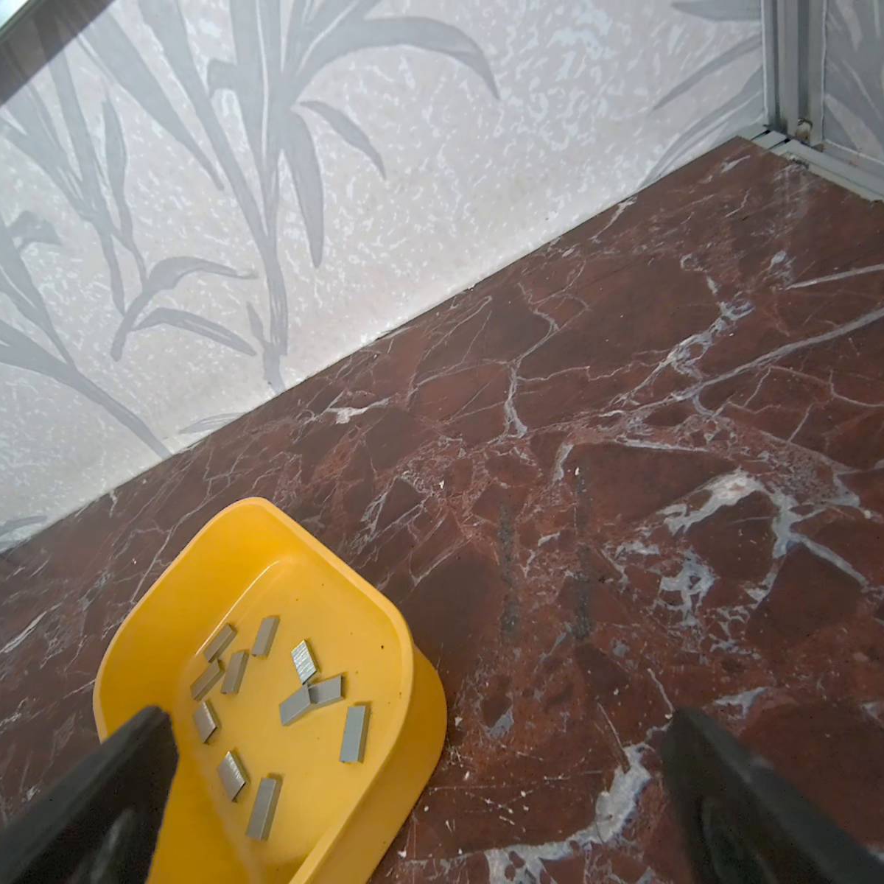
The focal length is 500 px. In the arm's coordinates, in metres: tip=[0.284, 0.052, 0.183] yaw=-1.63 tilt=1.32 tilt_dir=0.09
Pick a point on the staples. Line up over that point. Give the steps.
Staples: at (303, 661)
Spot straight below the gripper: (628, 874)
Gap right in the image ≈ -0.175 m
Gap up in the image ≈ 0.118 m
Image right, in the arm's axes = (cos(yaw), sin(yaw)) = (cos(-1.63), sin(-1.63)) = (-0.059, -0.998)
Image up, in the arm's axes = (-sin(yaw), cos(yaw)) = (0.998, -0.059)
Move = gap right * image right + gap up * image up = -0.175 * (-0.059, -0.998) + 0.118 * (0.998, -0.059) = (0.128, 0.168) m
Goal = tip + move = (0.284, 0.052) + (0.128, 0.168) = (0.412, 0.220) m
Length of the move = sqrt(0.128^2 + 0.168^2) = 0.211 m
Lined up before moving (within 0.02 m)? 0.211 >= 0.02, so no
